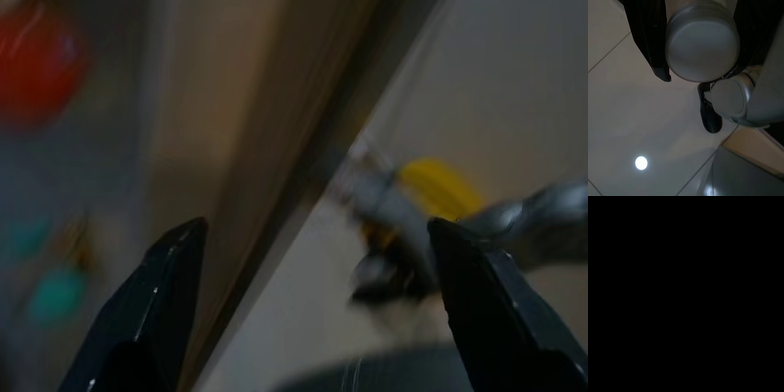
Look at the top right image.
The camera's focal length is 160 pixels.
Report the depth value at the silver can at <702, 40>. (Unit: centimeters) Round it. about 8 cm
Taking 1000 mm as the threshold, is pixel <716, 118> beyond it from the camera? nope
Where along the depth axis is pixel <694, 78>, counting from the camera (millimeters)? about 95 mm
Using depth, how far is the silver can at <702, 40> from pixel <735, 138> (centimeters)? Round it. about 56 cm
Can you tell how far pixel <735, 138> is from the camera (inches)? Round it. about 23 in
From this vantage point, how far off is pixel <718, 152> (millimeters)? about 526 mm
